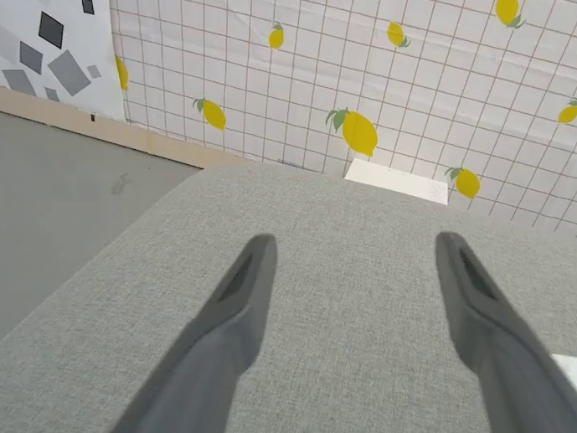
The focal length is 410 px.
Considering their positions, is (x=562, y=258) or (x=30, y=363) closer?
(x=30, y=363)

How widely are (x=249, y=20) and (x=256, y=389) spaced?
740 mm

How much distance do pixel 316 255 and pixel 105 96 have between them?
87.0 centimetres

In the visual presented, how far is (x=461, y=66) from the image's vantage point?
704 millimetres

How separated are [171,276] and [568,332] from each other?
0.833 ft

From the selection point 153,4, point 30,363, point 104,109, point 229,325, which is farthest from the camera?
point 104,109

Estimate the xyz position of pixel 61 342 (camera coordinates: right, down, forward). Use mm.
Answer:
(-116, 65, 225)

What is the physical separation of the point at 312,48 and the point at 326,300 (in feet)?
2.090

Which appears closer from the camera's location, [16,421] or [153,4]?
[16,421]

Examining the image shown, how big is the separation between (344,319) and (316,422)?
0.214ft

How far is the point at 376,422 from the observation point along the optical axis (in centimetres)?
19.0

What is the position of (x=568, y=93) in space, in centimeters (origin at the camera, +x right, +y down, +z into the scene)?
(48.5, -21.6, 66.4)

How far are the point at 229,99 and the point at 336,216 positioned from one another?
2.057ft

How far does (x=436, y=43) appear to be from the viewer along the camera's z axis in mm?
699

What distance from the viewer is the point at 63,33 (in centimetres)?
92.6

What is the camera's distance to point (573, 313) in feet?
0.849

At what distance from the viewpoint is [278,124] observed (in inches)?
34.73

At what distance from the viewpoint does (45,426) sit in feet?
0.613

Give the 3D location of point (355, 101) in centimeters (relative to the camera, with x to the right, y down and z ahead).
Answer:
(13.1, -22.5, 80.1)

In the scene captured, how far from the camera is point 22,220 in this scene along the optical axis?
0.810 meters

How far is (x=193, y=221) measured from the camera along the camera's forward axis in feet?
1.061

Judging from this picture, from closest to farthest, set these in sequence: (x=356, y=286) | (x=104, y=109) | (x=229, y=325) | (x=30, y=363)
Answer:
1. (x=229, y=325)
2. (x=30, y=363)
3. (x=356, y=286)
4. (x=104, y=109)

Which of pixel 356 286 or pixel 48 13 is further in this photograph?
pixel 48 13
